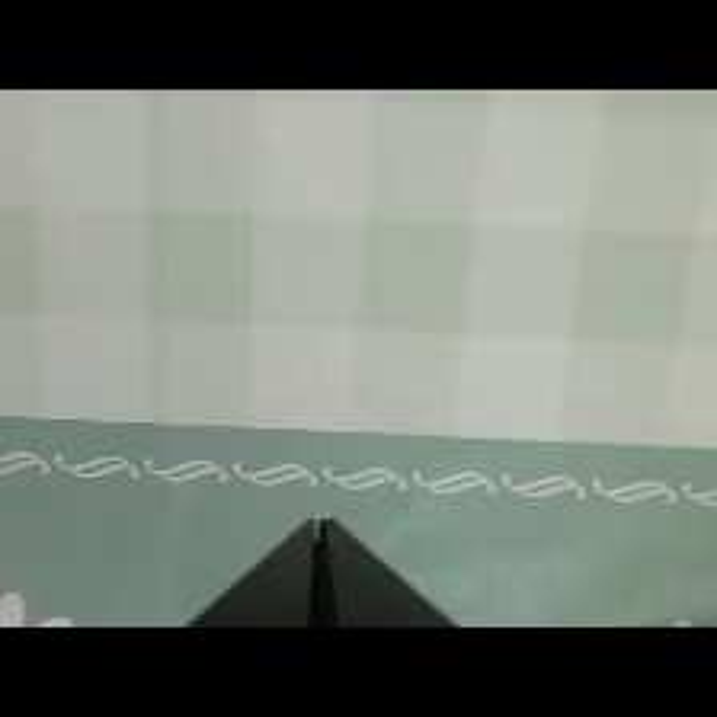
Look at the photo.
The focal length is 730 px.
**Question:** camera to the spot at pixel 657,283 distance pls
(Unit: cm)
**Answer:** around 28.7 centimetres

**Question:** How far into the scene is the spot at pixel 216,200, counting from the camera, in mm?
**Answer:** around 279 millimetres

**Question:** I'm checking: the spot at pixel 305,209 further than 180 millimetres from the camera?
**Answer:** yes

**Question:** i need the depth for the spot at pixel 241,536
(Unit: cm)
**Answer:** around 31.3 centimetres

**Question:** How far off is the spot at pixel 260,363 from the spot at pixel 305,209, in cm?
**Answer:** around 6.3 centimetres

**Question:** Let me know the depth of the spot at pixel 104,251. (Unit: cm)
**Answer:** around 28.5 centimetres

